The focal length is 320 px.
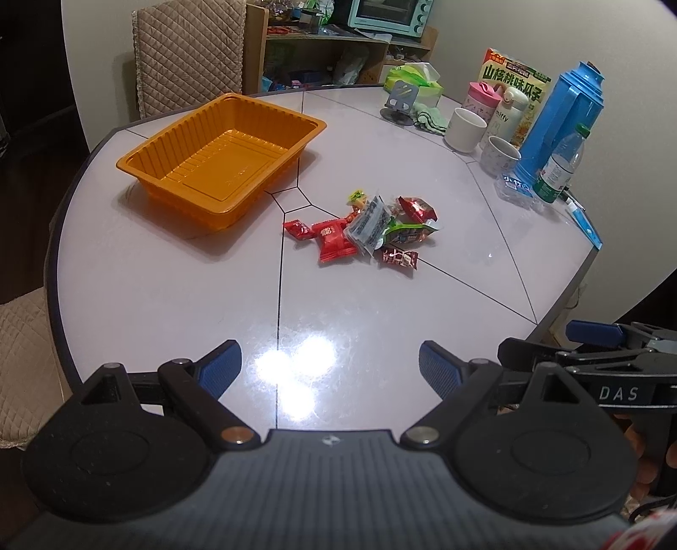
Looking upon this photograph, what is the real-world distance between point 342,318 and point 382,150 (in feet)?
1.25

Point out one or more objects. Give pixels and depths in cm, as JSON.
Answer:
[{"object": "smaller red sweet", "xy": [297, 229], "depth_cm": 40.6}, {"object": "table", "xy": [169, 288], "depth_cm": 34.1}, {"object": "dark red wrapper", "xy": [399, 259], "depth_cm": 40.9}, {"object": "grey printed sachet", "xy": [369, 221], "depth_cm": 41.1}, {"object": "green-edged wrapper", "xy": [408, 232], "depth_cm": 42.4}, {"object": "red packet", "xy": [333, 241], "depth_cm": 39.4}]

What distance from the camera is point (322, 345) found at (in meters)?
0.34

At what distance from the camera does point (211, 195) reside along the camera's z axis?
435 millimetres

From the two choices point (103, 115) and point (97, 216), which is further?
point (103, 115)

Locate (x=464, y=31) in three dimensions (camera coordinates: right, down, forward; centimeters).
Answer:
(62.9, -110.7, 106.6)

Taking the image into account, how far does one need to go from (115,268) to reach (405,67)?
33.31 inches

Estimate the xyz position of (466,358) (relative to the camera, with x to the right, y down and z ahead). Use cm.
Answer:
(17.0, 11.4, 35.7)

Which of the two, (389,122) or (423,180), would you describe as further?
(389,122)

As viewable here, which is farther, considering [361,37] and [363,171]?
[361,37]

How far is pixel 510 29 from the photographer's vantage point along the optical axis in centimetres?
88.2

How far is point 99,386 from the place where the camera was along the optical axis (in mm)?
70

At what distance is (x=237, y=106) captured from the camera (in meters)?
0.52

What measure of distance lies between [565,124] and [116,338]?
0.85m

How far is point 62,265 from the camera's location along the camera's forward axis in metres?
0.32

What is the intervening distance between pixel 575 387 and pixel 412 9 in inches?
66.05

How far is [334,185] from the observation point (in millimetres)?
498

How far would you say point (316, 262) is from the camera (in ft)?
1.32
